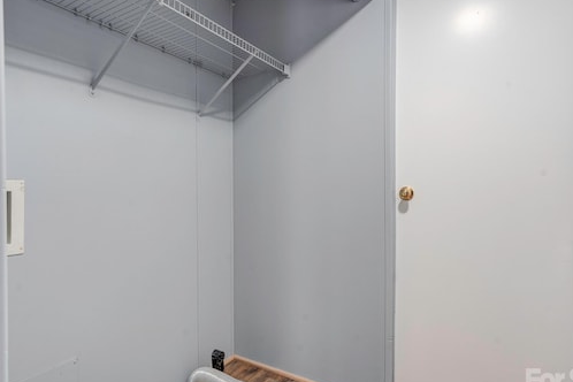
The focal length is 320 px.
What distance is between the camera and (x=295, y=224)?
177 centimetres

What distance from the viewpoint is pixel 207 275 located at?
5.82 feet

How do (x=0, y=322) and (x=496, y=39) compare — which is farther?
(x=496, y=39)

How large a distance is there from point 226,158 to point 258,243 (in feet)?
1.76

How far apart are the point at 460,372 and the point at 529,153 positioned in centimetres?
99

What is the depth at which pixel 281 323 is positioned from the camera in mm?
1809

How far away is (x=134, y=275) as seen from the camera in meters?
1.39

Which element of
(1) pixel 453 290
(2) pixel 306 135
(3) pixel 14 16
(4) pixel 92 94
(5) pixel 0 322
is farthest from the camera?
(2) pixel 306 135

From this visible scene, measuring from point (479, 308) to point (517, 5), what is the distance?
127cm

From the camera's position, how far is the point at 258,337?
6.15 feet

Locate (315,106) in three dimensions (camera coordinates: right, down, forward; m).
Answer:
(0.15, -0.44, 1.70)

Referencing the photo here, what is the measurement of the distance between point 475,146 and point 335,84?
27.7 inches

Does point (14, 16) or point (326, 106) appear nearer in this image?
point (14, 16)

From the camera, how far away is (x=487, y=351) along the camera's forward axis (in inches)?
55.5

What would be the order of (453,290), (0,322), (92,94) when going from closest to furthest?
(0,322) < (92,94) < (453,290)

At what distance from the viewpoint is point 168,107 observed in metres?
1.54

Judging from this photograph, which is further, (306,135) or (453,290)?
(306,135)

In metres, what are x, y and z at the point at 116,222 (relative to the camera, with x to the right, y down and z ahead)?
(-0.71, 0.13, 1.33)

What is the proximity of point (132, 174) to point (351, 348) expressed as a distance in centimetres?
133

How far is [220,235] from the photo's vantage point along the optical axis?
6.13ft

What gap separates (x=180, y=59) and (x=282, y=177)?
801 millimetres

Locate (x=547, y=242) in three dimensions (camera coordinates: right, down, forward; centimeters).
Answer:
(103, 20, 131)

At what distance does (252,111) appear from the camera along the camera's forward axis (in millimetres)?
1879
